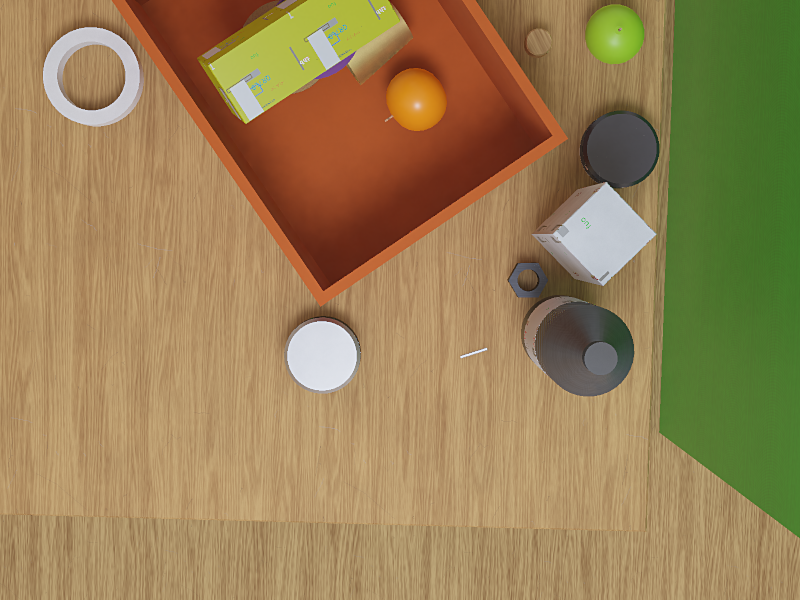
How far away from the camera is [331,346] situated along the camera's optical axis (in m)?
1.49

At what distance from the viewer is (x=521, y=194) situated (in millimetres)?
1517

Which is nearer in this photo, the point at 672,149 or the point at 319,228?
the point at 319,228

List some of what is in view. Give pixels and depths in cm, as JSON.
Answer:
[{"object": "nut", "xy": [538, 286], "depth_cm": 150.2}, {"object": "cylinder", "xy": [538, 43], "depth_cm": 148.6}]

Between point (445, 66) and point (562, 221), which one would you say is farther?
point (445, 66)

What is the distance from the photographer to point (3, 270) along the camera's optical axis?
4.988ft

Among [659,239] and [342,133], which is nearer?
[342,133]

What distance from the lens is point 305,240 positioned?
59.69 inches

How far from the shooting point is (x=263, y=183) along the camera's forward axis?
1513 millimetres

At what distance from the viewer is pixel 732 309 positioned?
1.92m

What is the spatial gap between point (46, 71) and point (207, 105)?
182 mm

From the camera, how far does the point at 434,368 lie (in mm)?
1526

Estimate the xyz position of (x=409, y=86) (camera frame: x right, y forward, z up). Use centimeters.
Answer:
(1.0, 144.3, 22.9)

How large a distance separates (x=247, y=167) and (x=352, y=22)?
21.8 centimetres

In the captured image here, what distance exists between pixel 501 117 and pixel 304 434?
0.42 meters

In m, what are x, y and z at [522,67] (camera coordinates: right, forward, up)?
(0.138, 1.510, 0.261)

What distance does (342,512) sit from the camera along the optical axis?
153.4 centimetres

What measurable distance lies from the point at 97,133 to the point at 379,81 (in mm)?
323
